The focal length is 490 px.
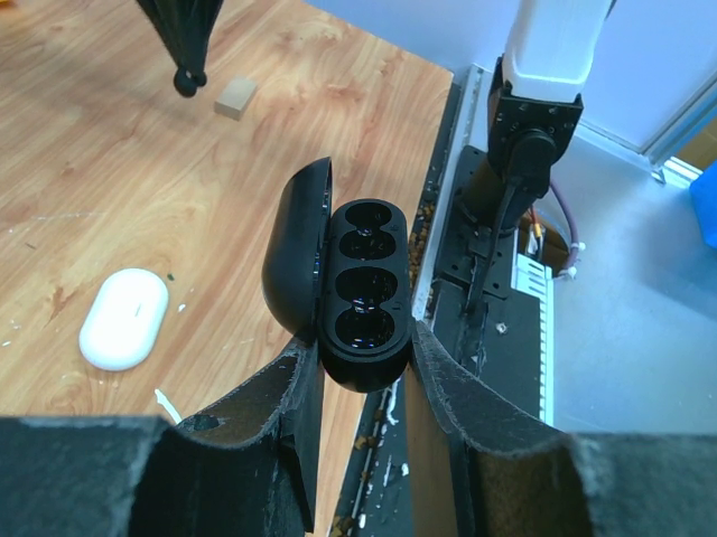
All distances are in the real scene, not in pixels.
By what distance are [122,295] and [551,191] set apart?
45.7 cm

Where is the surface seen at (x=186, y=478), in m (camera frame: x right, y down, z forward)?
(-0.013, 0.016, 0.037)

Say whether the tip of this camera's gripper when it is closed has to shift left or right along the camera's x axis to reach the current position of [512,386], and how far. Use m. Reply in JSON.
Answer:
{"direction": "right", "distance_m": 0.116}

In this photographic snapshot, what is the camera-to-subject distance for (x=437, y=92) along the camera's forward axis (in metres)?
0.60

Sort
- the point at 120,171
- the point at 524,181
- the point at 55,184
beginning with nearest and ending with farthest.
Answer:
the point at 55,184
the point at 120,171
the point at 524,181

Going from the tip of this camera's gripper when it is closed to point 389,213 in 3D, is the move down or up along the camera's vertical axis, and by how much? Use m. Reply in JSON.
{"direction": "up", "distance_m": 0.036}

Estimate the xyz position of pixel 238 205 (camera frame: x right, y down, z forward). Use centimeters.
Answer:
(-9.6, -5.1, 39.2)

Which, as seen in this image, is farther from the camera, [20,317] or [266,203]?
[266,203]

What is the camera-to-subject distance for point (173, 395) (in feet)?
0.95

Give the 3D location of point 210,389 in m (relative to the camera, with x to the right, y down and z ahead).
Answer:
(-0.091, 0.074, 0.298)

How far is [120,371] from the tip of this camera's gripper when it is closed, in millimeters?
203

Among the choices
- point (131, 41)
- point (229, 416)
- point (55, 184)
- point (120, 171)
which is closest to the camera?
point (229, 416)

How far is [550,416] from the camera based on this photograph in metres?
0.36

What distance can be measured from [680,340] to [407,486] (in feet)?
1.13

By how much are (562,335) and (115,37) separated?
49.8cm

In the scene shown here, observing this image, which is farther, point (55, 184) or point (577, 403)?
point (577, 403)

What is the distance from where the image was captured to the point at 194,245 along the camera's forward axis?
355 millimetres

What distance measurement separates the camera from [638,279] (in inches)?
20.03

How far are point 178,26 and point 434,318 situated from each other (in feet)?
0.91

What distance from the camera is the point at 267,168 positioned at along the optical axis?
0.43m

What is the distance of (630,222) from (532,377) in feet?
1.00

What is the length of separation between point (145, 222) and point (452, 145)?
1.107 ft

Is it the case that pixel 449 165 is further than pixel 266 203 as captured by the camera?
Yes

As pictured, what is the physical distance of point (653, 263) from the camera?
536 mm

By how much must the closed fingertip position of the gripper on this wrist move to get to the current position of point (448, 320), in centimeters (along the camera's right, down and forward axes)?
(7.0, 2.3, 24.1)

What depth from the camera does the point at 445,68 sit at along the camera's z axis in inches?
27.26

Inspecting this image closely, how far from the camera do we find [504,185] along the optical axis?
1.346ft
